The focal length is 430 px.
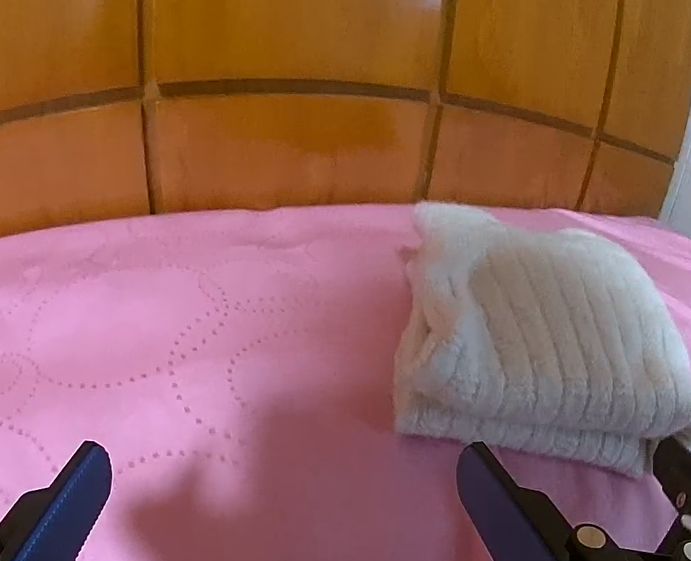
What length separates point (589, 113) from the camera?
647 mm

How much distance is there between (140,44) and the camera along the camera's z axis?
1.344 ft

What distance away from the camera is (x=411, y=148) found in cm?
60.5

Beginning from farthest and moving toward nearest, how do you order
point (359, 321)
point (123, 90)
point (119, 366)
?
point (123, 90) → point (359, 321) → point (119, 366)

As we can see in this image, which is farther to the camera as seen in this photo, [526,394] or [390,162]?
[390,162]

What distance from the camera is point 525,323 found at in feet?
0.77

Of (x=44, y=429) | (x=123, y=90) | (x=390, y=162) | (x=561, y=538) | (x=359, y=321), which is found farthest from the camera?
(x=390, y=162)

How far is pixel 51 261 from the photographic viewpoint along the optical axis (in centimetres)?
38.1

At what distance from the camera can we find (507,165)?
26.28 inches

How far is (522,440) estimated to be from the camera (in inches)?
9.05

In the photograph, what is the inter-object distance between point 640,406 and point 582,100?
628mm

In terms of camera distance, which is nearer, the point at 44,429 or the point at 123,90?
the point at 44,429

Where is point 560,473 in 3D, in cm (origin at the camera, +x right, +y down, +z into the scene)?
(14.1, 11.5, 22.9)

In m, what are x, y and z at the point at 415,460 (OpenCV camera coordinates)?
(0.043, 0.102, 0.232)

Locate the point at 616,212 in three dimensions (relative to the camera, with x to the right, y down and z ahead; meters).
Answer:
(0.605, -0.165, 0.814)

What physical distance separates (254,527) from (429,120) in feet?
1.85

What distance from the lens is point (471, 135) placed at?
0.62m

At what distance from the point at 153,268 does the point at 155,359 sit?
133mm

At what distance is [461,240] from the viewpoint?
0.29 m

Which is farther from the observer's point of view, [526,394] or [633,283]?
[633,283]

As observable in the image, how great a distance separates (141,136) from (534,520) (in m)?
0.54

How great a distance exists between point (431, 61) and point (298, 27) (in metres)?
0.19

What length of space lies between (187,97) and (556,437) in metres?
0.51
